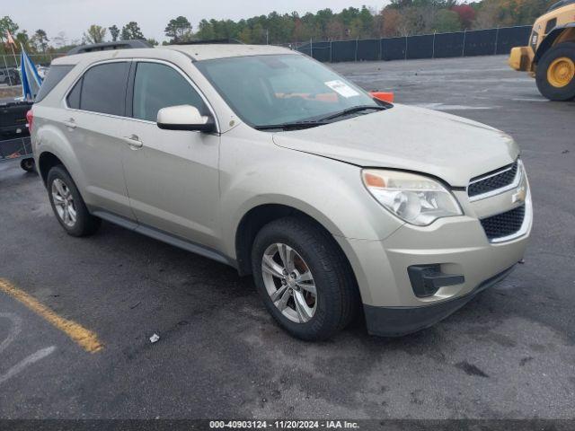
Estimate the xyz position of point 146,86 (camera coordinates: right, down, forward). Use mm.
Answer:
(-1122, -1029, 3910)

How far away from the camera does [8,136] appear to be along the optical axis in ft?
26.6

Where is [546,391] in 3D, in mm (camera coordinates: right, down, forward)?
(1348, 913, 2549)

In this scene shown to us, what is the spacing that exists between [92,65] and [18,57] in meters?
45.2

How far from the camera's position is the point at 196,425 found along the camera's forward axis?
2.48m

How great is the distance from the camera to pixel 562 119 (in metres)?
9.90

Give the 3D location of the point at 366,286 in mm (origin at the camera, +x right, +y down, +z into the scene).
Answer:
(424, 386, 2646)

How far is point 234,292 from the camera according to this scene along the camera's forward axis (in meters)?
3.84

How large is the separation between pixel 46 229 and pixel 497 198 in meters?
4.85

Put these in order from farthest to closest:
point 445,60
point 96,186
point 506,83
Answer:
point 445,60 → point 506,83 → point 96,186

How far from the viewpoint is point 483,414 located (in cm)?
243

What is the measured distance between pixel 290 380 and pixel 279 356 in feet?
0.78

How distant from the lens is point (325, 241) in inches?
109

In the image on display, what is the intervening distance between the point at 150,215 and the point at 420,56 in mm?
41720

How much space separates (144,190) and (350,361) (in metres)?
2.10

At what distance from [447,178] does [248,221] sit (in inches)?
50.9

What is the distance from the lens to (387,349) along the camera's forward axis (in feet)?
9.85

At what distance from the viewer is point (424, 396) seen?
2584 mm

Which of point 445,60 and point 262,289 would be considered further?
point 445,60

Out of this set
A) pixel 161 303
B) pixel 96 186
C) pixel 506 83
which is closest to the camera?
pixel 161 303

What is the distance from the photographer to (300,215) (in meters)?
2.91

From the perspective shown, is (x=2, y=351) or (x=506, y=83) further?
(x=506, y=83)

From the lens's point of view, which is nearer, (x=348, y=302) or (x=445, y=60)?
(x=348, y=302)
